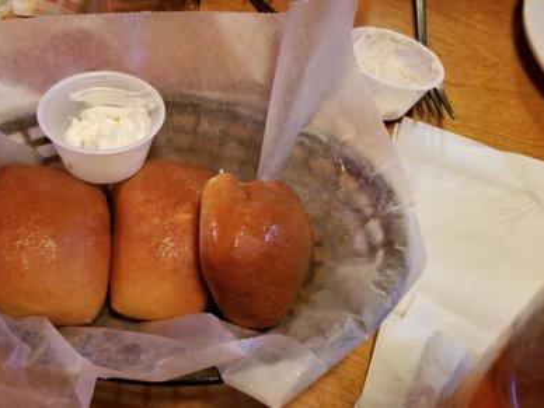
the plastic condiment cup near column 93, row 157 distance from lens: 36.4 cm
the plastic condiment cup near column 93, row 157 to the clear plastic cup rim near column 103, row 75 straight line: 5.3 cm
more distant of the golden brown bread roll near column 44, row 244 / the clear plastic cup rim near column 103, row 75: the clear plastic cup rim
